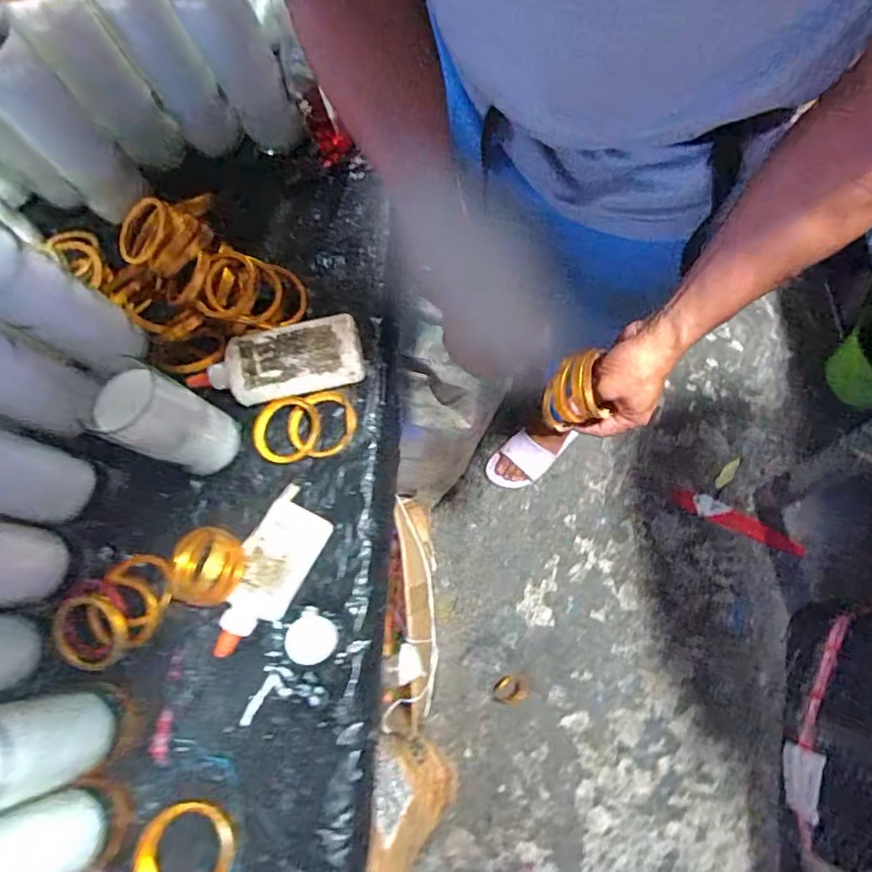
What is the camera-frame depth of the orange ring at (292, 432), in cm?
54.4
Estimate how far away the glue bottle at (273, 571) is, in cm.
49.6
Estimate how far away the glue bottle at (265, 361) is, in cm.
56.0
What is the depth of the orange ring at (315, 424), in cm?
54.8
